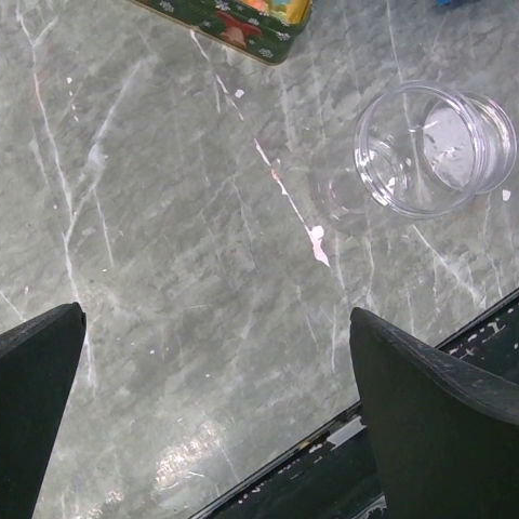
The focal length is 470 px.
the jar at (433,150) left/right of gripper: Right
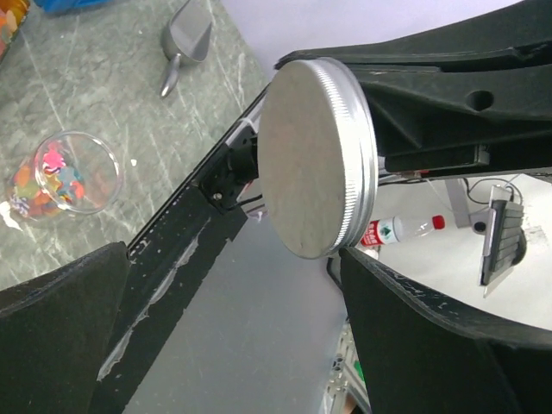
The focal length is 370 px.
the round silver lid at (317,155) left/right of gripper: Right
